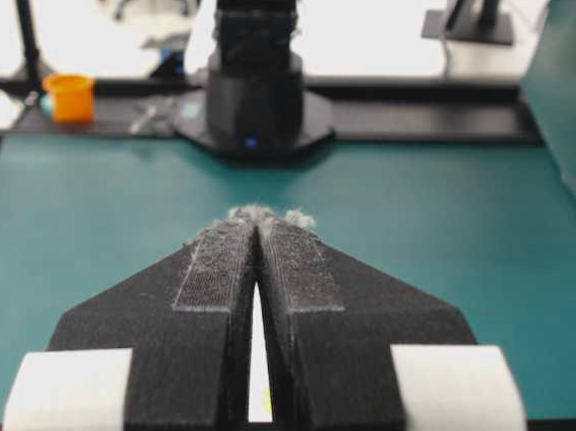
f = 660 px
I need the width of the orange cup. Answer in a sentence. My estimate is 2 inches.
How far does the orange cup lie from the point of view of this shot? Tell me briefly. Somewhere near 33 inches.
